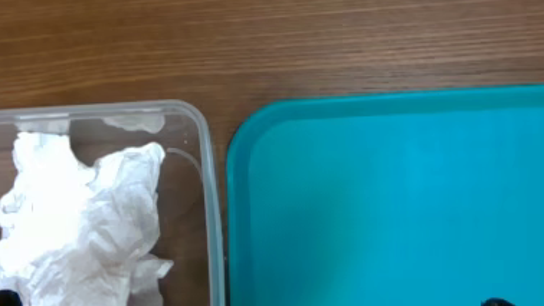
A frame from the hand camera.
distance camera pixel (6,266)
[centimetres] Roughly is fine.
32 cm
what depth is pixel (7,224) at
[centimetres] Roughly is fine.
33 cm
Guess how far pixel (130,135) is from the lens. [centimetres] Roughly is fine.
35 cm
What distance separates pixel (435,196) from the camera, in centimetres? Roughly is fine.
35 cm
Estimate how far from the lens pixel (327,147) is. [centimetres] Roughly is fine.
35 cm
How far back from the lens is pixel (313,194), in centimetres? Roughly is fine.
35 cm
